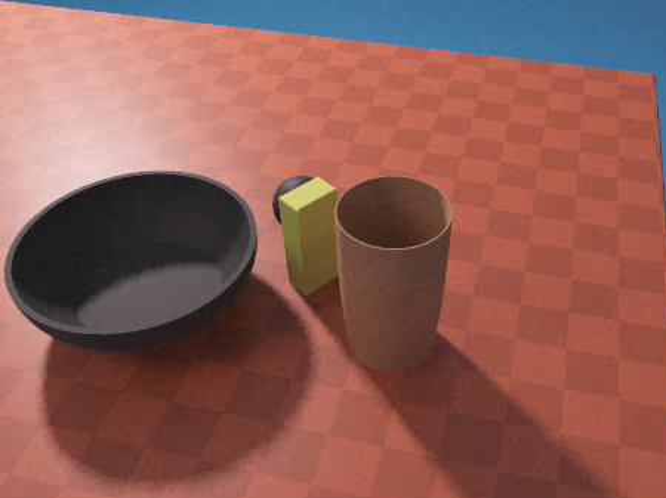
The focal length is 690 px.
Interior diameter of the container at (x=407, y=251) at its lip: 0.061 meters
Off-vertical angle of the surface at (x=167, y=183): 9 deg
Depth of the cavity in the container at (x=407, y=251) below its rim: 0.102 meters
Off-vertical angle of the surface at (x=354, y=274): 1 deg
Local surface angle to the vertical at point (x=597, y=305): 90 deg
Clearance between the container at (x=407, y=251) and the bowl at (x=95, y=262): 0.059 meters
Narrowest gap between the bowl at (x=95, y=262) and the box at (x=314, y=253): 0.016 meters
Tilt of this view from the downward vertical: 48 deg
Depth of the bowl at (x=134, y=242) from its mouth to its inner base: 0.043 meters
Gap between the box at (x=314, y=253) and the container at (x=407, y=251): 0.035 meters
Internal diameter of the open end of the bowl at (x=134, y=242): 0.146 meters
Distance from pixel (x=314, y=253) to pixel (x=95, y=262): 0.159 meters
